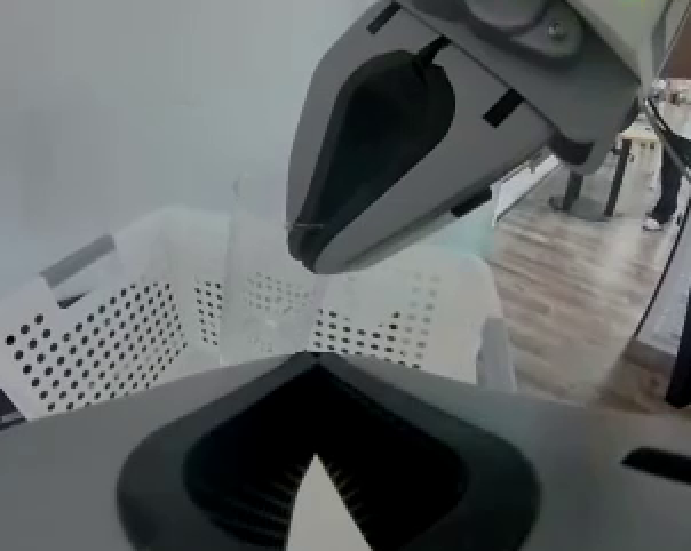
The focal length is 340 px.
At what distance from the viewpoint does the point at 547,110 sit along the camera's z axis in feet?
0.292

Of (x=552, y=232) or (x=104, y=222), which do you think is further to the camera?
(x=552, y=232)

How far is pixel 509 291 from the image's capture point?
5.910ft

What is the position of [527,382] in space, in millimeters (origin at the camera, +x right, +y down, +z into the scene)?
(717, 450, 1343)

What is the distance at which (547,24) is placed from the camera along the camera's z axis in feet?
0.249

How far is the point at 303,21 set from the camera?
59.9 cm

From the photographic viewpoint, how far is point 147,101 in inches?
18.65

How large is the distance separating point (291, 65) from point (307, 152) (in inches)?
25.28

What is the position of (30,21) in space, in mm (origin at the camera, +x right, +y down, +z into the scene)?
(-455, -335, 285)

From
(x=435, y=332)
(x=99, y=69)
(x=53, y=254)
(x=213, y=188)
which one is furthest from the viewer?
(x=213, y=188)

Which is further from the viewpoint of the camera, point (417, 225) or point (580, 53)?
point (417, 225)

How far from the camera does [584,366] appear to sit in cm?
139.1

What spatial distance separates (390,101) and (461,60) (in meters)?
0.035

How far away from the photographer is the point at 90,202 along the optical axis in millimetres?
482

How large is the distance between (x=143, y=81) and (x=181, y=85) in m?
0.072

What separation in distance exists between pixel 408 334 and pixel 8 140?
0.609 m

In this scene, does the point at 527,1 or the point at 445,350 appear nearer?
the point at 527,1

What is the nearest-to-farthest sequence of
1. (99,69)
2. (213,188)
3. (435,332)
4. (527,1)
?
(527,1), (435,332), (99,69), (213,188)

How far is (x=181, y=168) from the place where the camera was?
57.5 cm

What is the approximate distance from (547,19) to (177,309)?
0.456 m

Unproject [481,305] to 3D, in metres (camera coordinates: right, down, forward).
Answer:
(0.106, 0.026, 0.271)

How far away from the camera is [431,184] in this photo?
11.1 cm

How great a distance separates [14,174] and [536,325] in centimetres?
190.2
